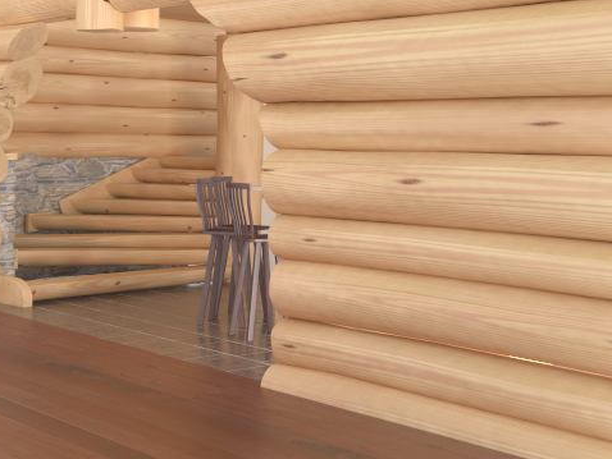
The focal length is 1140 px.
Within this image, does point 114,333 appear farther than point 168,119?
No

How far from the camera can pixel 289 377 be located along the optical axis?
7713 millimetres

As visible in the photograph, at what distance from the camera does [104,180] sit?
13.7m

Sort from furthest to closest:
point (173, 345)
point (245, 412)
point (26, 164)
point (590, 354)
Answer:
point (26, 164) > point (173, 345) > point (245, 412) > point (590, 354)

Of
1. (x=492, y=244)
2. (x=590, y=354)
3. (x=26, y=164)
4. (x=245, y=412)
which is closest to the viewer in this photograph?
(x=590, y=354)

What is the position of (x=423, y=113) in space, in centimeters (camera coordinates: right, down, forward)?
(71, -71, 698)

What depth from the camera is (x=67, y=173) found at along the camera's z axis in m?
13.3

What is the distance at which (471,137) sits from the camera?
672cm

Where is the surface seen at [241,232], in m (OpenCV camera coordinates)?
(-0.55, 0.02, 9.65)

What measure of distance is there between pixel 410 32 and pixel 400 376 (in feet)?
6.85

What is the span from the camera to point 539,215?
6.28 m

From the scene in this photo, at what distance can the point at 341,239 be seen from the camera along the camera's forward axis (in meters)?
7.37

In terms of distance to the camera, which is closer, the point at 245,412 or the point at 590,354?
the point at 590,354

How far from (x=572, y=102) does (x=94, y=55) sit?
8.18 metres

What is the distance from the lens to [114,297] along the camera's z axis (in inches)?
467

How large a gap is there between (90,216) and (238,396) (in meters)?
5.95

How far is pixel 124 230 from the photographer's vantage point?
43.3 ft

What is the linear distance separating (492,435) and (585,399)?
1.99 feet

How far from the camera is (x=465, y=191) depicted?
6.59 metres

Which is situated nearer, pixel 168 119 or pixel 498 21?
pixel 498 21

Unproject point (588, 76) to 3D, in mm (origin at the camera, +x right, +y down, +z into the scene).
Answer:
(1462, -803, 6040)

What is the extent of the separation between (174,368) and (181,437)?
6.23ft

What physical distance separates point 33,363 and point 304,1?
332cm
